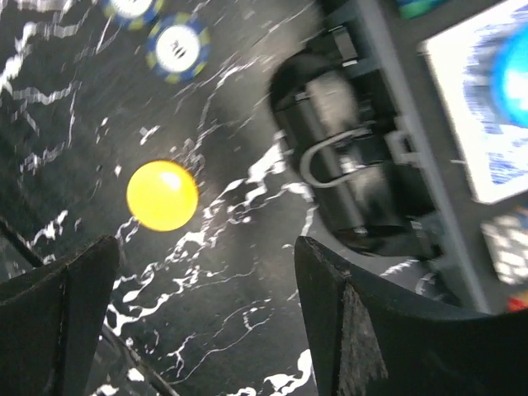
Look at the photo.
Does this frame include the yellow disc? Return JSON.

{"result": true}

